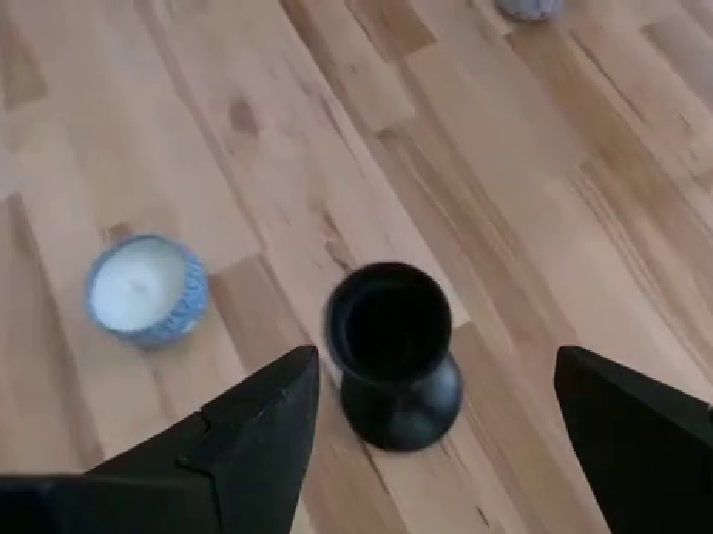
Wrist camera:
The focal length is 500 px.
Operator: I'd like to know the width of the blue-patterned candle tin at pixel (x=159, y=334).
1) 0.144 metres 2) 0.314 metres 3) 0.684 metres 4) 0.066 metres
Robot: 4
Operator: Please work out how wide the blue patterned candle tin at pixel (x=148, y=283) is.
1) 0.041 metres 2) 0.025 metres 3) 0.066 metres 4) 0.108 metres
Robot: 3
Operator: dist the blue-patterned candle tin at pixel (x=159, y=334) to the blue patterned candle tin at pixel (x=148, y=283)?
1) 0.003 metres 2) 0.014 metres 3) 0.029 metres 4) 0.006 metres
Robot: 3
